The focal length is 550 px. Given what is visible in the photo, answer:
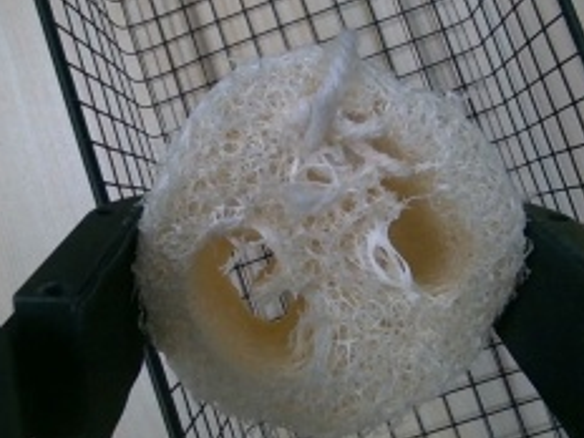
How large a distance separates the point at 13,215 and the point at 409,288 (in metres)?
0.22

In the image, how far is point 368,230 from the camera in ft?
0.24

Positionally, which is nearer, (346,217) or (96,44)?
(346,217)

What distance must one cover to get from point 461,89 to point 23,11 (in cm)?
20.1

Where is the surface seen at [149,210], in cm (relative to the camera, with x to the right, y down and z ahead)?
(-2.0, -0.1, 7.6)

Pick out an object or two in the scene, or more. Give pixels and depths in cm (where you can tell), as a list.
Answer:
- wire basket [542, 51]
- round slice [328, 240]: 7.3 cm

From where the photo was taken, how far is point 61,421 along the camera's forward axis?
6.9 cm

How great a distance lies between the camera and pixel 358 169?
7.3cm

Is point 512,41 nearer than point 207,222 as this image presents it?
No

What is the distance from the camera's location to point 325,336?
73mm

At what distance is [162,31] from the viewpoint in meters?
0.24

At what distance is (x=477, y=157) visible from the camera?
7.7 centimetres

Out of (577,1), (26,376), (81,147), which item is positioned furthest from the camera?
(577,1)

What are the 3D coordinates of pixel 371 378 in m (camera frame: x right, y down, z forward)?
(0.010, 0.021, 0.074)

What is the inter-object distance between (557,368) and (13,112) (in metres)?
0.24

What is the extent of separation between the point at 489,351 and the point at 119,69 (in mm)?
200

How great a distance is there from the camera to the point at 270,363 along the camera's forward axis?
7.5 centimetres

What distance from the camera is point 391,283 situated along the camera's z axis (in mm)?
73
